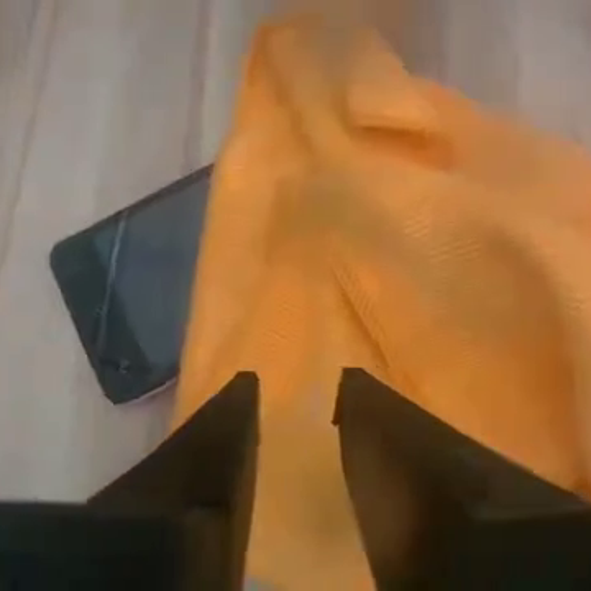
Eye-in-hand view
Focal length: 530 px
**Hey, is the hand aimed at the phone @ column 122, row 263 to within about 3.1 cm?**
no

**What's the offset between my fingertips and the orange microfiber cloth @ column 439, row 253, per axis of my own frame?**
right: 5.5 cm, up: 0.6 cm, forward: 7.9 cm

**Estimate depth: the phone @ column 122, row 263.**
21.8 cm

